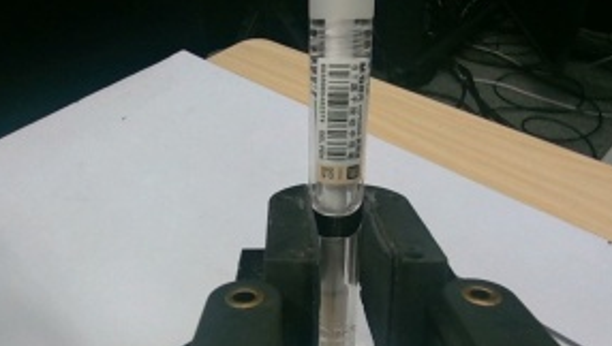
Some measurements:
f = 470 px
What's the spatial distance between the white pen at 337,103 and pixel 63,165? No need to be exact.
Around 322 millimetres.
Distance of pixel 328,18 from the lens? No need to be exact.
Around 78 millimetres.
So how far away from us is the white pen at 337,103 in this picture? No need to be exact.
Around 83 millimetres.
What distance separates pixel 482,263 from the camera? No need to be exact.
Around 254 millimetres.
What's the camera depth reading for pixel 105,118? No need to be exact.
Around 389 millimetres.
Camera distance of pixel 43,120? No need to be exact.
Around 394 millimetres.
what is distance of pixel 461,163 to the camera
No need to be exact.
Around 348 millimetres.
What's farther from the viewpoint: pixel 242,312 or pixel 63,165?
Pixel 63,165.
